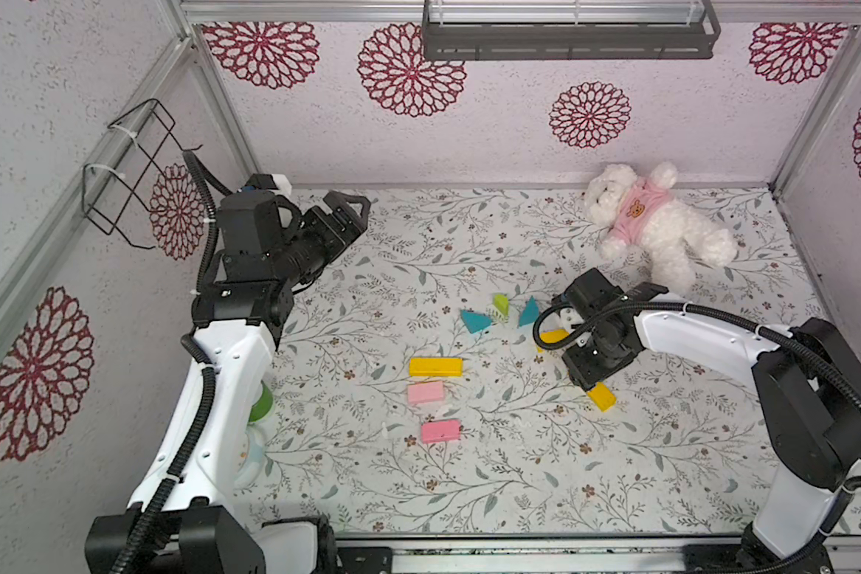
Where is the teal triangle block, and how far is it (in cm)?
(476, 322), 102.2 cm
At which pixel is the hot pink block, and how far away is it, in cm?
(450, 431), 88.0 cm
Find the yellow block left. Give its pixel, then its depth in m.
(421, 367), 0.955 m
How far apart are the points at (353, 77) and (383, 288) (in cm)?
41.3
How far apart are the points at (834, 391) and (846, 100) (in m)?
0.767
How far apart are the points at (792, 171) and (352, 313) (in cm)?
98.8
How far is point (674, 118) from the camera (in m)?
1.150
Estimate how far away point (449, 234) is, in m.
1.155
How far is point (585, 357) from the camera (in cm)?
83.5
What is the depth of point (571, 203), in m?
1.211
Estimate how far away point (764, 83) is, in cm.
108.3
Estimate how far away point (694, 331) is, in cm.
59.2
